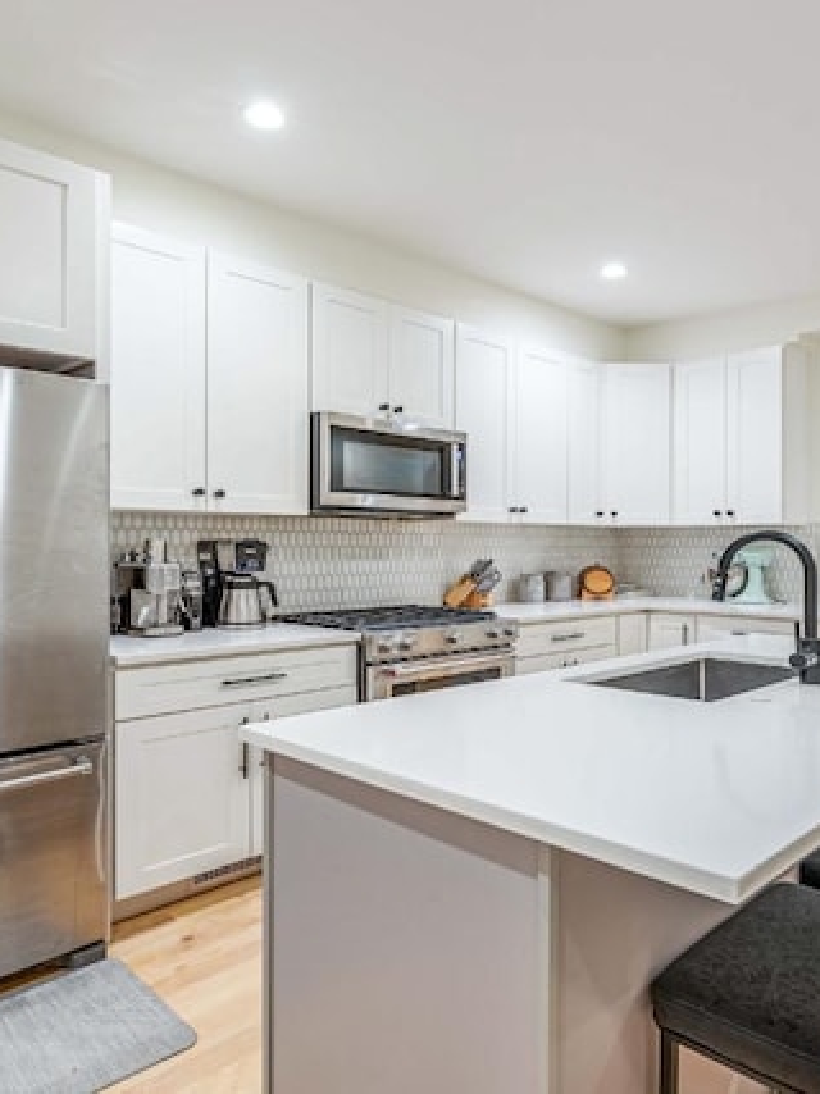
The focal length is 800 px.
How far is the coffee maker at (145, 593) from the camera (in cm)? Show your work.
Edge pixels: (149, 538), (149, 635)
Real span ≈ 35.3 cm
Span in pixels = 635 - 538 = 97 px
Distance from the camera = focal length × real span / span in pixels = 800 × 35.3 / 97 = 291.1 cm
